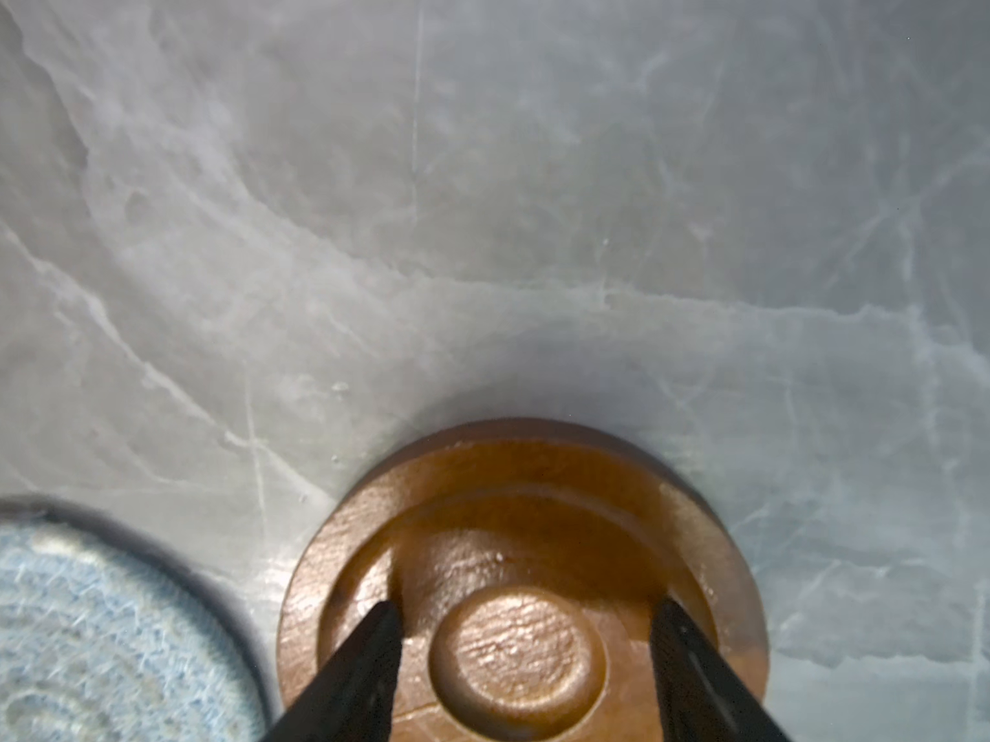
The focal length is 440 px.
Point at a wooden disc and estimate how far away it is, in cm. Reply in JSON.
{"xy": [522, 530], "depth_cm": 9.3}
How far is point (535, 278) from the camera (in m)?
0.090
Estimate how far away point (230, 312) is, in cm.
9.2
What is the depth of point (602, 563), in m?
0.095
